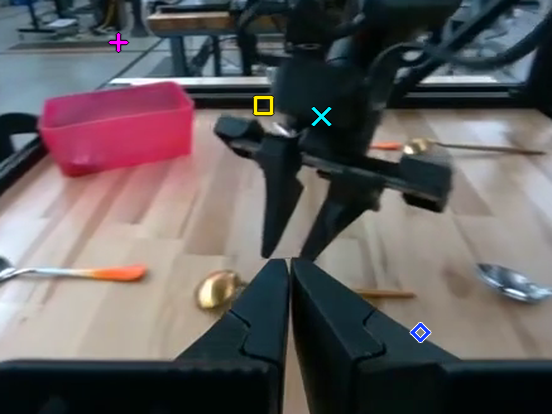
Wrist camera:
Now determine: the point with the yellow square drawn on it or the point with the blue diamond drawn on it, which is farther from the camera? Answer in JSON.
{"estimate": "point with the yellow square drawn on it"}

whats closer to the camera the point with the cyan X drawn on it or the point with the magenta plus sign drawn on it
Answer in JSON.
{"estimate": "point with the cyan X drawn on it"}

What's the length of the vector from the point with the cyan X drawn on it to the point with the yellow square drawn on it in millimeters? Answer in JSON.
{"estimate_mm": 444}

